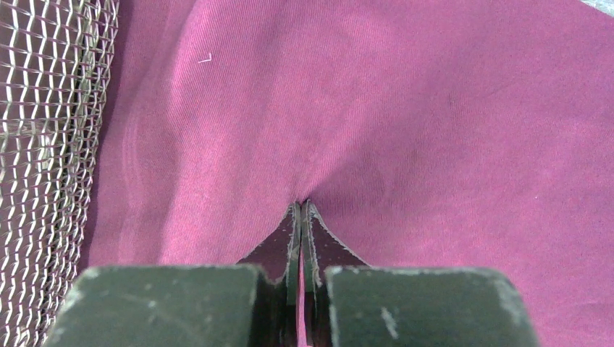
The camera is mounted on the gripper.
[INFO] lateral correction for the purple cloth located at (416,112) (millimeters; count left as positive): -52
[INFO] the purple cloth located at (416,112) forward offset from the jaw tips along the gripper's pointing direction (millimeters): 31
